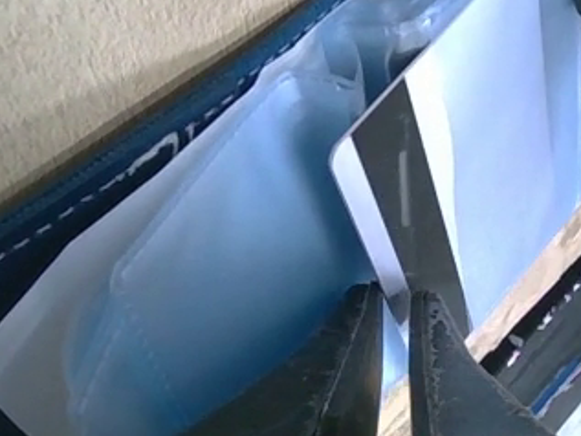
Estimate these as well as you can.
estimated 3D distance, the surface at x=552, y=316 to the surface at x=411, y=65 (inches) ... 7.5
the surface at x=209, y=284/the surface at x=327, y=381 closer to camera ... surface at x=327, y=381
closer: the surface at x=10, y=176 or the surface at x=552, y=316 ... surface at x=10, y=176
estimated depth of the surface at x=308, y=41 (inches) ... 4.6
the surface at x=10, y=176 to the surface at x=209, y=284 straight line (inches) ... 1.3
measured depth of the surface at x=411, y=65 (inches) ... 4.8
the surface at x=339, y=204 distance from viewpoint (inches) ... 5.2
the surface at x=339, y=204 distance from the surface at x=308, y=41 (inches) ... 1.1
